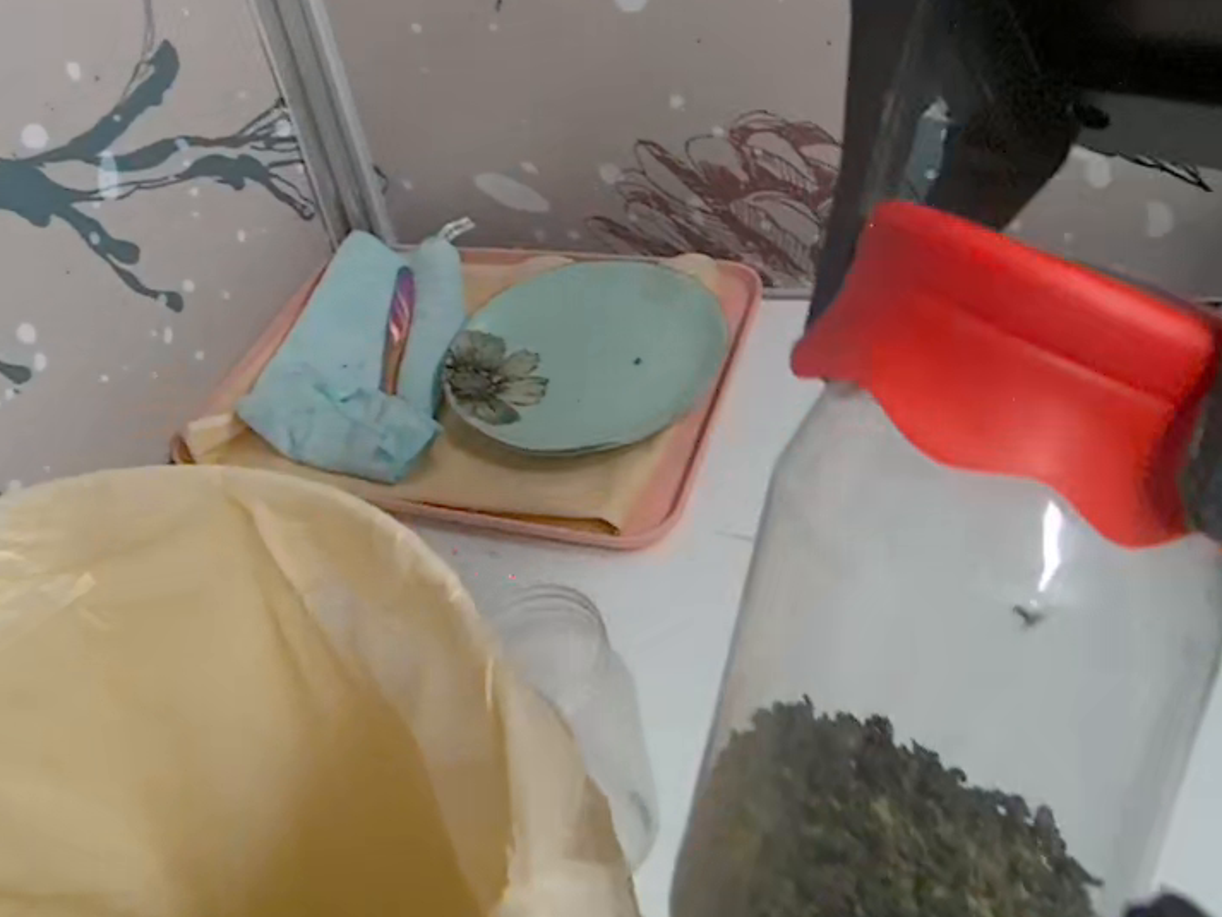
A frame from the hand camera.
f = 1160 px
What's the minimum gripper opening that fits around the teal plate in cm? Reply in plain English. About 20 centimeters, judging by the image.
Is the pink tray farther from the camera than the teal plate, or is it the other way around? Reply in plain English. The teal plate is deeper.
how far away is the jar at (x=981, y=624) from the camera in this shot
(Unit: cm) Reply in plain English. Approximately 16 centimeters.
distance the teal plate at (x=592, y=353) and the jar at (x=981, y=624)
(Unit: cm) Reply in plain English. approx 65 centimeters
